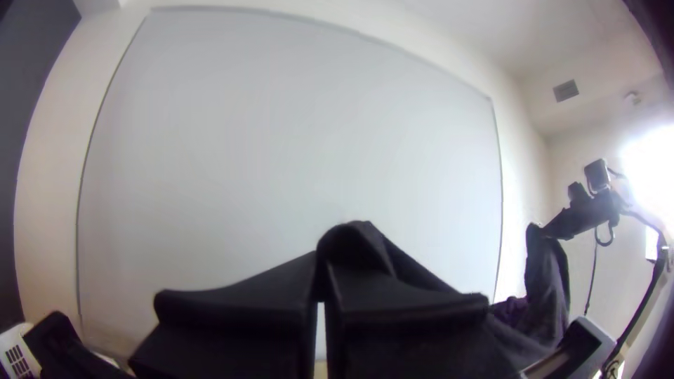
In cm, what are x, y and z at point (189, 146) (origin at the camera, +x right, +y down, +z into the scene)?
(-41.1, -15.0, 67.2)

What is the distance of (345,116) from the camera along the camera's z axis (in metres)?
0.828

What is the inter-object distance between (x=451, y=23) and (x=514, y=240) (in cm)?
132.8

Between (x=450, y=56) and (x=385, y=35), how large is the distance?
0.444 m

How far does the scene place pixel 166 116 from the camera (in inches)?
25.87

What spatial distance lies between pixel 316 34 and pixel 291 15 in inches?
5.78

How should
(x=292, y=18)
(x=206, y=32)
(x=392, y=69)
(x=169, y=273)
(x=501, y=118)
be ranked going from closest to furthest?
(x=169, y=273) → (x=206, y=32) → (x=292, y=18) → (x=392, y=69) → (x=501, y=118)

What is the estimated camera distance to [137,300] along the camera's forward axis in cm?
55.6

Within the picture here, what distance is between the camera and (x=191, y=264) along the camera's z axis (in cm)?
63.0

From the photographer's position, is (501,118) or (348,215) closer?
(348,215)

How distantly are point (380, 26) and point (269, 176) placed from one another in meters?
0.903

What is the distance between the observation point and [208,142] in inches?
27.15

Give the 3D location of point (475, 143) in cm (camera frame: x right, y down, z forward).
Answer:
(78.9, -25.7, 102.6)

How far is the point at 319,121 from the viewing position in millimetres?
799

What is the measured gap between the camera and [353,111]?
2.758 ft

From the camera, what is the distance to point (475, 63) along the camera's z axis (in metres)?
1.137

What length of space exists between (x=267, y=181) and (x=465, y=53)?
141.4cm

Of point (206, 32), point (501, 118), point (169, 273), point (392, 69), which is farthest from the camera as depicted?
point (501, 118)

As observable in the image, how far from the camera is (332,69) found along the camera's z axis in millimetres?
838

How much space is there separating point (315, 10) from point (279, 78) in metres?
0.442

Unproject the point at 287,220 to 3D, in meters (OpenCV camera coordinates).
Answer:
(-0.099, 0.079, 0.731)

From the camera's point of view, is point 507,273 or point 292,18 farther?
point 507,273

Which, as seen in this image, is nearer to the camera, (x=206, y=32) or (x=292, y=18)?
(x=206, y=32)
